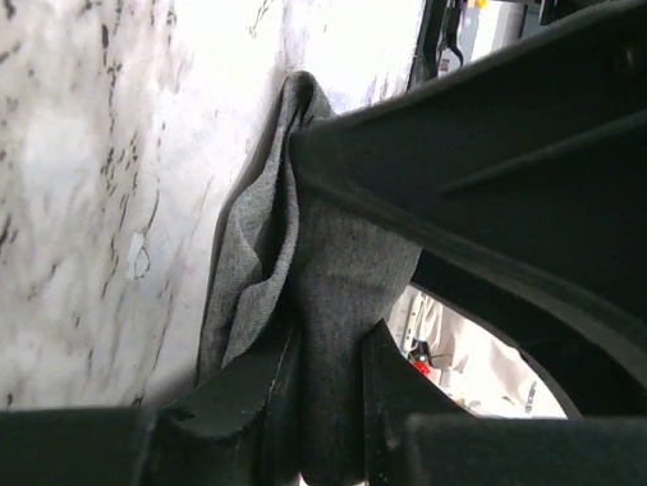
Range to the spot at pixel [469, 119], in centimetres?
around 10.6 cm

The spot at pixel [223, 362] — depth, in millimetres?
around 109 mm

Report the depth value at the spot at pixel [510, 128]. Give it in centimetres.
around 10.3 cm

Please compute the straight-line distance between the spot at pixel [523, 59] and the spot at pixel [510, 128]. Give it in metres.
around 0.014 m

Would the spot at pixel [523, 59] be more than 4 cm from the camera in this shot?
yes

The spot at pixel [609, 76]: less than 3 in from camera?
no

